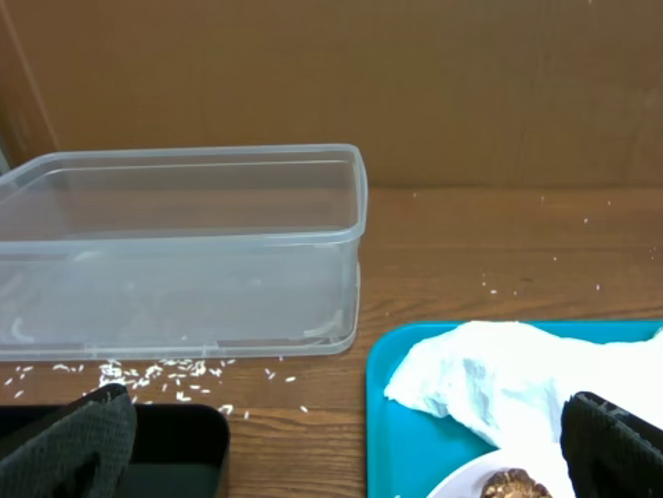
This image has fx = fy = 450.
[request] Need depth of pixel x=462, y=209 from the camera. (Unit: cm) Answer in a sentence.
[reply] Pixel x=462, y=209 appears at a camera distance of 54.2 cm.
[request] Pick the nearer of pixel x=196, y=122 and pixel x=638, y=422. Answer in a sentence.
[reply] Measured from the camera, the closer of pixel x=196, y=122 and pixel x=638, y=422 is pixel x=638, y=422.
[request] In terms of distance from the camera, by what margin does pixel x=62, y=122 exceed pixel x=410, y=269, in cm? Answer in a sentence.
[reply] Pixel x=62, y=122 is more remote from the camera than pixel x=410, y=269 by 18.2 cm.
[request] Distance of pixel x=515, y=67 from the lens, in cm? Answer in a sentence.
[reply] The z-distance from the camera to pixel x=515, y=67 is 51.8 cm.
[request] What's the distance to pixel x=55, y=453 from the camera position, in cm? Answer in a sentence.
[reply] The camera is separated from pixel x=55, y=453 by 7.2 cm.
